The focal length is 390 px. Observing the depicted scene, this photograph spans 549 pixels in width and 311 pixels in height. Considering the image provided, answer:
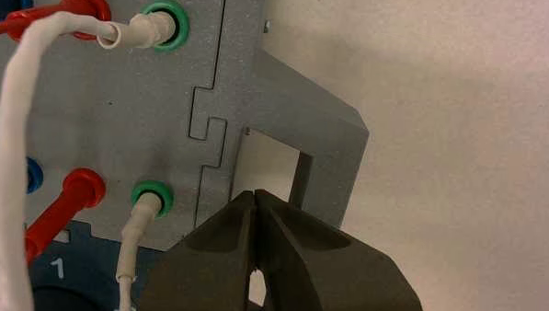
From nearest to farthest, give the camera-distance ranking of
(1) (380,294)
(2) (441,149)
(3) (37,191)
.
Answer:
1. (1) (380,294)
2. (3) (37,191)
3. (2) (441,149)

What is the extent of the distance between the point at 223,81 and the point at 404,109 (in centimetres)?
7.9

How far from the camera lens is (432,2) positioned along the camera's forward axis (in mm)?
137

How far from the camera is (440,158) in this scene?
0.528ft

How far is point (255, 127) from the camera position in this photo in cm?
11.1

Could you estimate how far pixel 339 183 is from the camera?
0.119 m

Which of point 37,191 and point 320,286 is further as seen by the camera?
point 37,191

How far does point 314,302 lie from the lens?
7.4 centimetres

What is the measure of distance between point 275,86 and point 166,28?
0.032 metres

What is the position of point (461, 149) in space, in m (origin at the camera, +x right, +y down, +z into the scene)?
(0.071, -0.003, 0.159)

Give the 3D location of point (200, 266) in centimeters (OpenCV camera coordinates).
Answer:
(-1.5, 2.3, 8.1)

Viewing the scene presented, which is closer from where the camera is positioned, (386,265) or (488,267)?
(386,265)

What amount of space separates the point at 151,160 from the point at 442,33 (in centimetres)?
10.9

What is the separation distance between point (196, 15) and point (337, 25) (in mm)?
61

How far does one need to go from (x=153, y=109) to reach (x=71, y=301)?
0.085 metres

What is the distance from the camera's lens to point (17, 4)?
0.315ft

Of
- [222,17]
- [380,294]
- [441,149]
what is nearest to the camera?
[380,294]

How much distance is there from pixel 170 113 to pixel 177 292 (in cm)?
5.4

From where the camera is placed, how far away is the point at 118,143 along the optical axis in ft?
0.377

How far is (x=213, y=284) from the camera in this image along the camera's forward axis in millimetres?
75

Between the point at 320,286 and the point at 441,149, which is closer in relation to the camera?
the point at 320,286

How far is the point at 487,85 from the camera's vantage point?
0.148 metres

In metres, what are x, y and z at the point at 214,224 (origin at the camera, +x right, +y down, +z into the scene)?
(-0.016, 0.018, 0.105)
